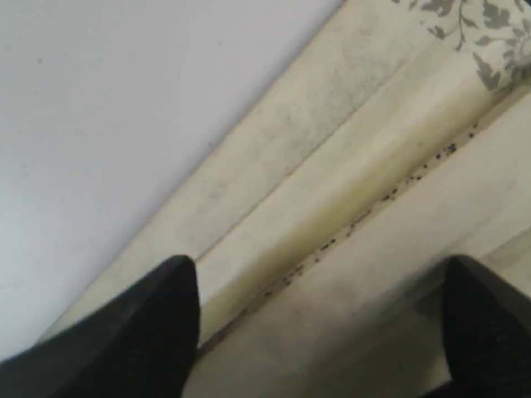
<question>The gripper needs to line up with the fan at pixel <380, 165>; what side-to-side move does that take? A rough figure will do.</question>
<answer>17 mm to the right</answer>
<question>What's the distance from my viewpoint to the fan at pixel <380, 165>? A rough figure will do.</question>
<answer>about 134 mm</answer>
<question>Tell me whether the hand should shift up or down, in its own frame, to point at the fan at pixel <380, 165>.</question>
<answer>up</answer>
